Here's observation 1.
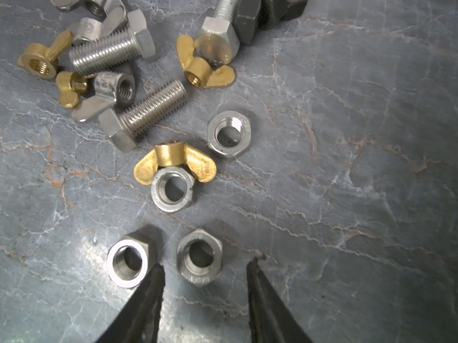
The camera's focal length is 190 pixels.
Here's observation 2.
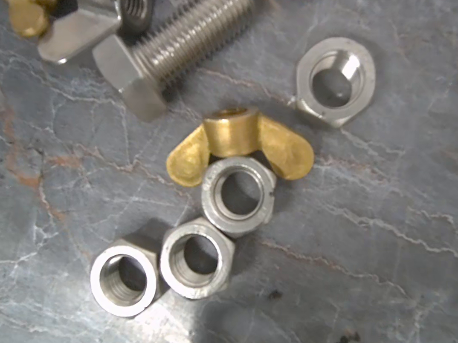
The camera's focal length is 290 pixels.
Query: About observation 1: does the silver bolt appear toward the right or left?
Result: Left.
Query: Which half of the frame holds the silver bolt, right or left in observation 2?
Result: Left.
